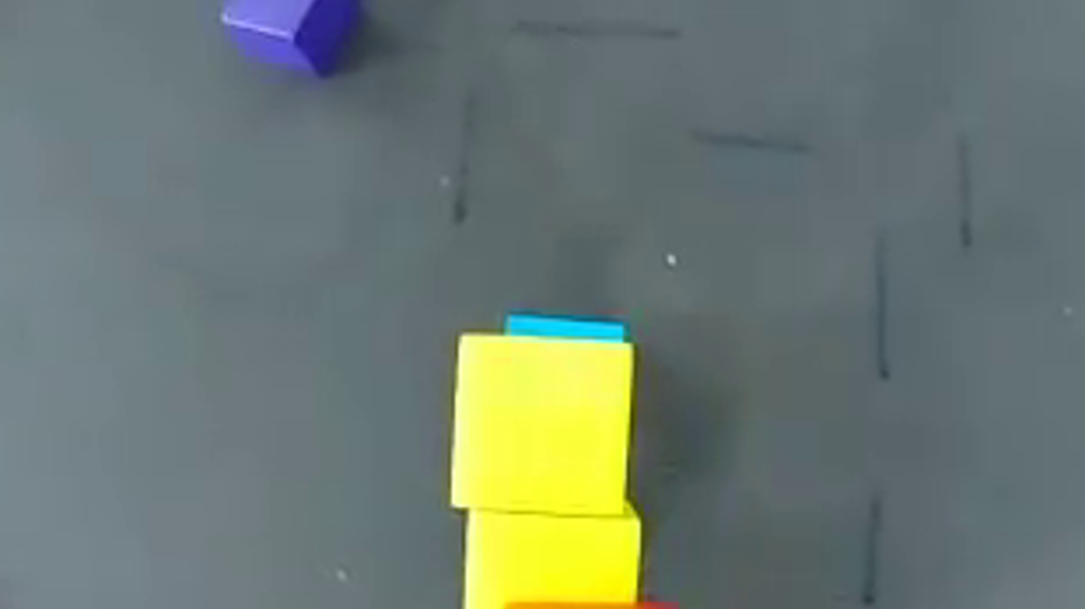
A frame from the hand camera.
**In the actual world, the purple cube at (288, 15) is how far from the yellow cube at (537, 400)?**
roughly 153 millimeters

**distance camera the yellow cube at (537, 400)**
I'd say 126 millimeters.

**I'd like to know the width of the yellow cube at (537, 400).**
My estimate is 30 millimeters.

